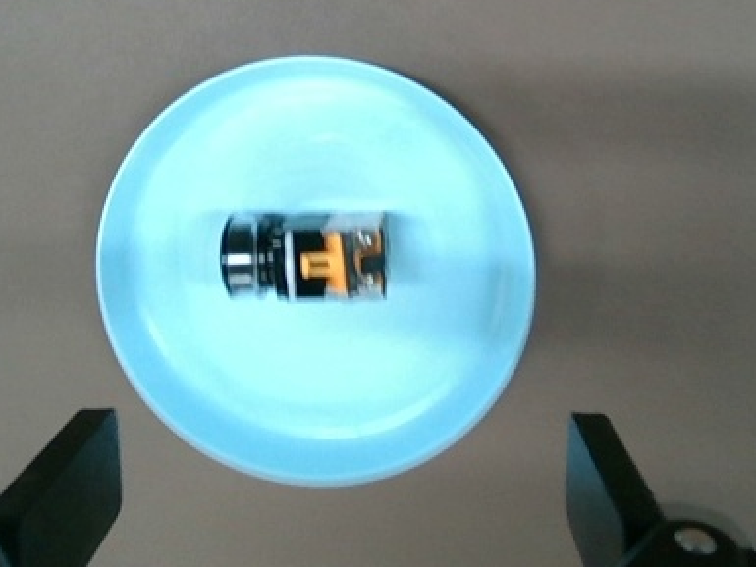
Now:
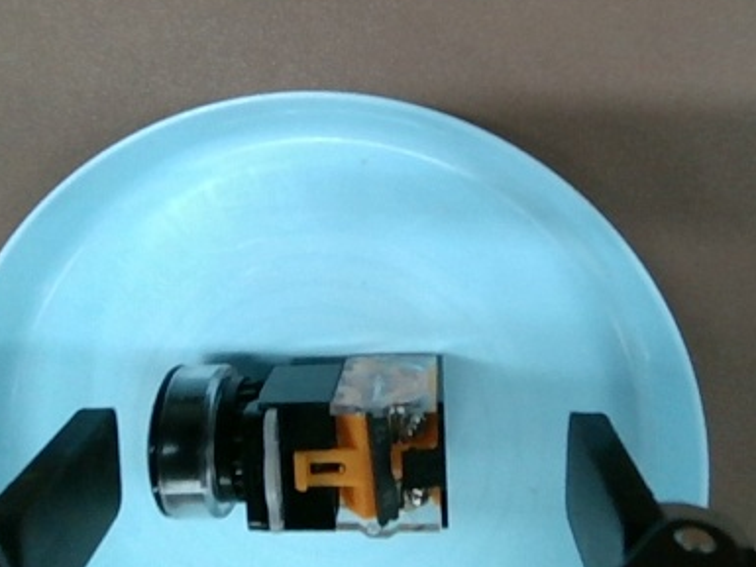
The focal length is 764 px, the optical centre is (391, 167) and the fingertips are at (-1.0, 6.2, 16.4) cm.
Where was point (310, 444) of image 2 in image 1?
[310, 251]
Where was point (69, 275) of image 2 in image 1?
[165, 166]
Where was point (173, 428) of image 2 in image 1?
[233, 246]
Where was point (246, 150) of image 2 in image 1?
[271, 91]
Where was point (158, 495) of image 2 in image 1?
[226, 282]
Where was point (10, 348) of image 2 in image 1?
[134, 208]
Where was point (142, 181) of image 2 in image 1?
[208, 110]
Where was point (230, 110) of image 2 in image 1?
[261, 68]
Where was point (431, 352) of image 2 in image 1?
[380, 210]
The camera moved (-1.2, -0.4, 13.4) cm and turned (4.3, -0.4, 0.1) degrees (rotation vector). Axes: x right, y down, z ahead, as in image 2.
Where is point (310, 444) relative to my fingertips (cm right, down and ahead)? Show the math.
In image 1: (310, 251)
Lens distortion: small
Without the rotation = (310, 251) rotated by (-4.3, 0.4, -0.1) degrees = (315, 310)
Parallax in y = 310 − 444 = -134 px
Pixels from centre = 310 − 167 = 143 px
Depth = (focal length × move down − pixels from centre × move ahead) ÷ parallax = (764 × (-0.4) − 143 × 13.4) ÷ (-134) = (-305.6 − 1916.2) ÷ (-134) = -2221.8 ÷ (-134) = 16.6 cm
Right of the camera = (x − centre x) × depth ÷ focal length = (310 − 391) × 16.6 ÷ 764 = -1.8 cm
Down from the camera = (y − centre y) × depth ÷ focal length = (444 − 167) × 16.6 ÷ 764 = 6.0 cm
From the fingertips = (right, down, depth) − fingertips = (-1.8, 6.0, 16.6) − (-1.0, 6.2, 16.4) = (-0.8, -0.2, 0.2) cm
If I closed now, would that point be between the fingertips? yes
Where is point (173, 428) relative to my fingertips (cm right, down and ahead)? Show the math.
In image 1: (233, 246)
Lens distortion: small
Without the rotation = (233, 246) rotated by (-4.3, 0.4, -0.1) degrees = (237, 305)
Parallax in y = 305 − 428 = -123 px
Pixels from centre = 305 − 167 = 138 px
Depth = (focal length × move down − pixels from centre × move ahead) ÷ parallax = (764 × (-0.4) − 138 × 13.4) ÷ (-123) = (-305.6 − 1849.2) ÷ (-123) = -2154.8 ÷ (-123) = 17.5 cm
Right of the camera = (x − centre x) × depth ÷ focal length = (173 − 391) × 17.5 ÷ 764 = -5.0 cm
Down from the camera = (y − centre y) × depth ÷ focal length = (428 − 167) × 17.5 ÷ 764 = 6.0 cm
From the fingertips = (right, down, depth) − fingertips = (-5.0, 6.0, 17.5) − (-1.0, 6.2, 16.4) = (-4.0, -0.2, 1.1) cm
If I closed now, would that point be between the fingertips? maybe
